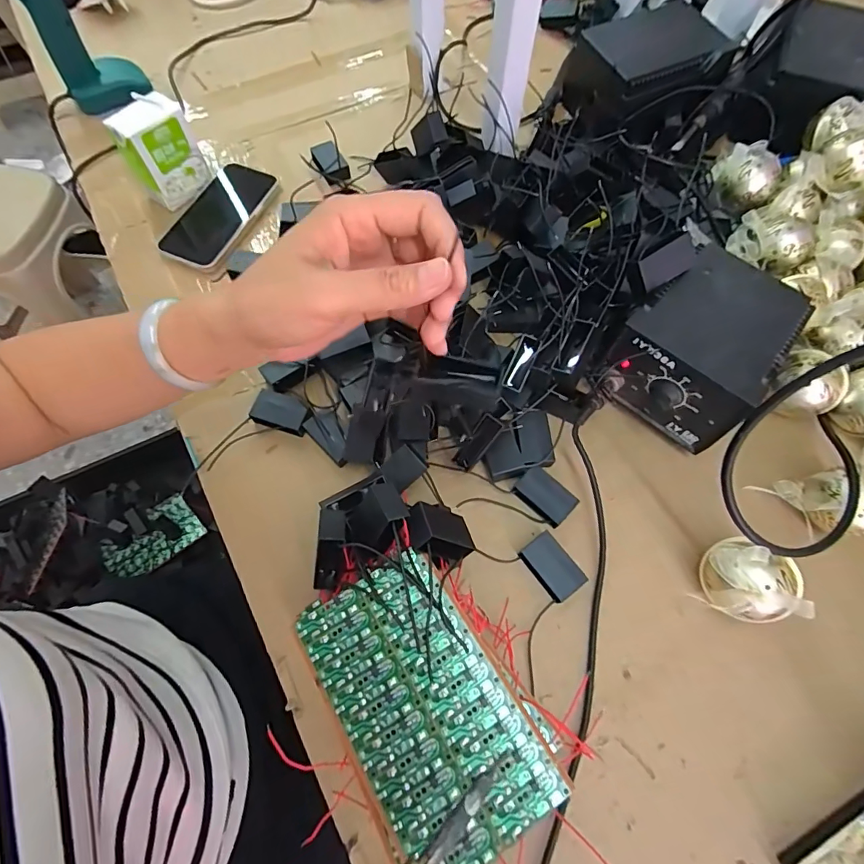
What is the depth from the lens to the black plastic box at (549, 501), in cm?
38.5
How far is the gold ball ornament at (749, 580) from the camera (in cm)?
33.1
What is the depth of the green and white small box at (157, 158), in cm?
48.0
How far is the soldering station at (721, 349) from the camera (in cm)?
39.7
